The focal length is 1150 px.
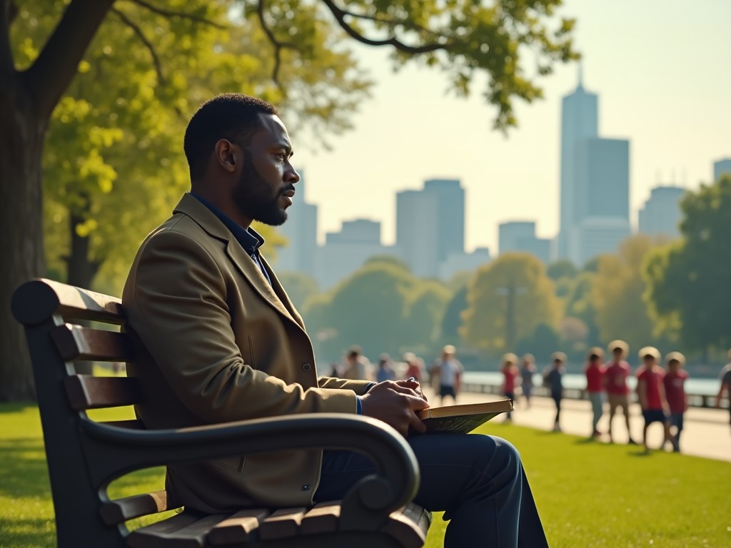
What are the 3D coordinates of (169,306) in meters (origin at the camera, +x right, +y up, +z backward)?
(-0.50, -0.08, -2.95)

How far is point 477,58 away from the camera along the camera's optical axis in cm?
1783

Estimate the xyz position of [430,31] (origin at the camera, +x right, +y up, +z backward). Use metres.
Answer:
(1.04, 3.86, -18.25)

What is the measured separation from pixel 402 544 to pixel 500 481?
1.99 feet

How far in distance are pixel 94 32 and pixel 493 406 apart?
13.3m

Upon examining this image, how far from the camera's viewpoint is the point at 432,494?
3188 millimetres

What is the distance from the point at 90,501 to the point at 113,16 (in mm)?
19996

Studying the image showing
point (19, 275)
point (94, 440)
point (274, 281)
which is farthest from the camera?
point (19, 275)

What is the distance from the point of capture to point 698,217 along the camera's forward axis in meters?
65.9

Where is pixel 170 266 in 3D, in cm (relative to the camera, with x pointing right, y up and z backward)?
(-51, 2, -302)

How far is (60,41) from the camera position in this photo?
1510 cm

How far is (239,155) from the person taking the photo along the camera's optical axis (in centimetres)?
338

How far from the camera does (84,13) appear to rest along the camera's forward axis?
14961 millimetres

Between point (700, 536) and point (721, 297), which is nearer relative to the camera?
point (700, 536)

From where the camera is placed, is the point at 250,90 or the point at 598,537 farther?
the point at 250,90

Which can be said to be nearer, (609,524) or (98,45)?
(609,524)

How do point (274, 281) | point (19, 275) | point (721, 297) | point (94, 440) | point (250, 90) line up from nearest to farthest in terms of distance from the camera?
point (94, 440), point (274, 281), point (19, 275), point (250, 90), point (721, 297)

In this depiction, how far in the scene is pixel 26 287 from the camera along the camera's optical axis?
2691mm

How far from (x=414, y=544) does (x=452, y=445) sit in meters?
0.59

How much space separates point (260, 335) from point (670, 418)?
1784cm

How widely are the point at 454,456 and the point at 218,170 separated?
1.08m

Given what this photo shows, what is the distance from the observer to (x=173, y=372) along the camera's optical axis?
2918 millimetres

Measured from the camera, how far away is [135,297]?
3.03 m
